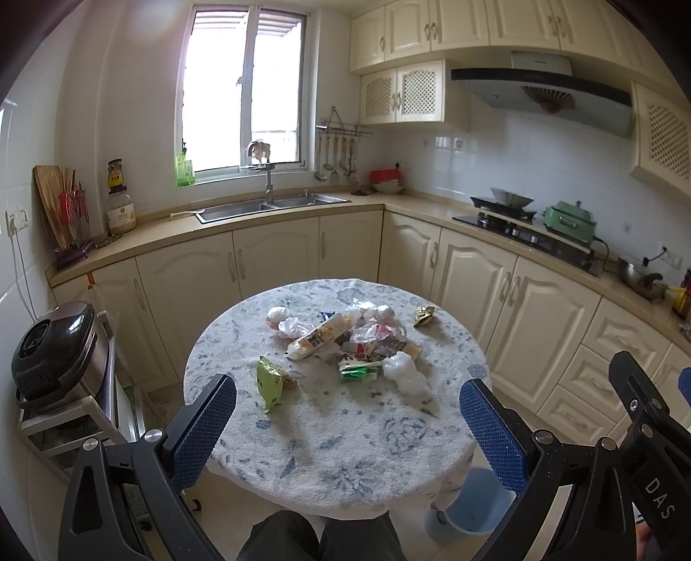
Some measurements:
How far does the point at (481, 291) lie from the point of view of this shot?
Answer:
43.3in
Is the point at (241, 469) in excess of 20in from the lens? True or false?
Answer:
false
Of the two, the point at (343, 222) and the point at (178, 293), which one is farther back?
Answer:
the point at (343, 222)
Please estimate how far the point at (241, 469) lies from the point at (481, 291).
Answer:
45.0in
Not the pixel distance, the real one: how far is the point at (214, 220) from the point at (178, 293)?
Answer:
13.7in
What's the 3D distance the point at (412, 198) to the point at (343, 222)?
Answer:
28.9in
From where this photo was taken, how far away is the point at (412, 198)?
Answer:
68.8in
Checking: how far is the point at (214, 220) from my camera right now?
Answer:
40.2in
